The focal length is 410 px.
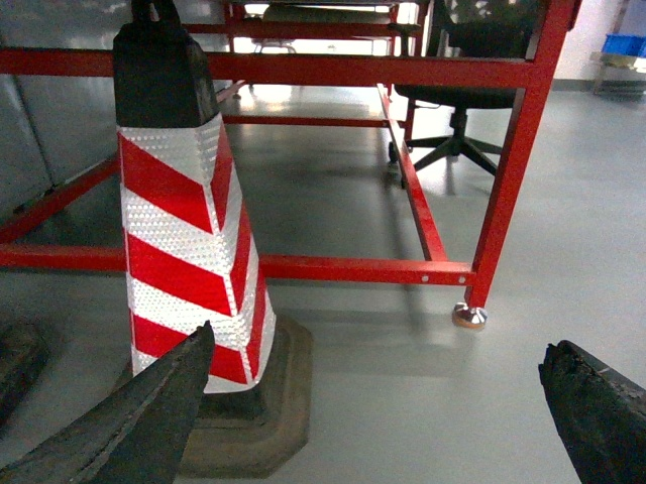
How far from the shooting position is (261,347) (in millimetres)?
683

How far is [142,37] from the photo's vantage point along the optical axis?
0.454 meters

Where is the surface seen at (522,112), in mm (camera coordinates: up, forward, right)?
(239, 696, 333)

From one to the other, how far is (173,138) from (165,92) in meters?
0.053

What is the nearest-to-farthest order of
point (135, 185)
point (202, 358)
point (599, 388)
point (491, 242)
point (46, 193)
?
point (599, 388) < point (202, 358) < point (135, 185) < point (491, 242) < point (46, 193)

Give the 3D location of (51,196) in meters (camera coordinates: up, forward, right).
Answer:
(0.159, 1.182, -0.816)

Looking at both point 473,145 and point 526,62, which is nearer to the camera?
point 526,62

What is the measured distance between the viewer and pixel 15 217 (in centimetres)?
107.5

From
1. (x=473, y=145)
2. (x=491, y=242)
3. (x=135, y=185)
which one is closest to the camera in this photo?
(x=135, y=185)

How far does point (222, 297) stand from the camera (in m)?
0.576

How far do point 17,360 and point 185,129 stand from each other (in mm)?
607

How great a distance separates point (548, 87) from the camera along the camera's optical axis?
67.5 cm

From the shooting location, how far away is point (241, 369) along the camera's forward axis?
634mm

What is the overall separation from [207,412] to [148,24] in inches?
22.32

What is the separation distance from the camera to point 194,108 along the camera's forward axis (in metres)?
0.480

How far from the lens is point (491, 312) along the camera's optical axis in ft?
3.260

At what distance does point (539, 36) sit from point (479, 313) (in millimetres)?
574

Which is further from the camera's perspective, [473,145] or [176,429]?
[473,145]

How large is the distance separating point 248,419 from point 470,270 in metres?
0.550

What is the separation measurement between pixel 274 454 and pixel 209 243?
1.178 feet

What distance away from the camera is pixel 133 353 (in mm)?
623

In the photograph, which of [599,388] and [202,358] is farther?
[202,358]

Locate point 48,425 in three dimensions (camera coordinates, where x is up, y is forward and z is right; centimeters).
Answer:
(-30.7, 70.4, -49.1)
